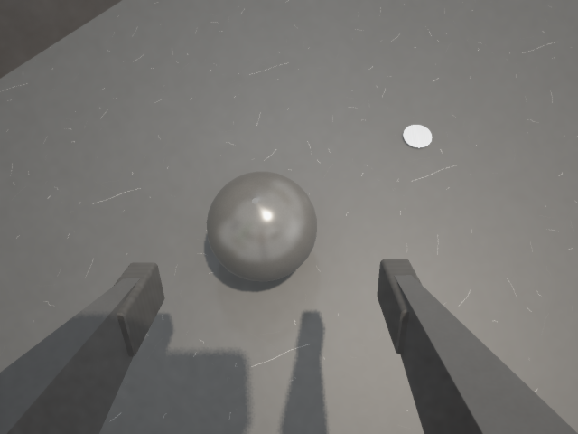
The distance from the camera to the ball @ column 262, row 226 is one hundred eighty-three millimetres.
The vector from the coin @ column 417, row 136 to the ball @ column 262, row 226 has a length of one hundred sixty-two millimetres.
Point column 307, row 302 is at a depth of two hundred twenty-eight millimetres.
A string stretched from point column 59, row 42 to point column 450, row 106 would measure three hundred seventy-one millimetres.
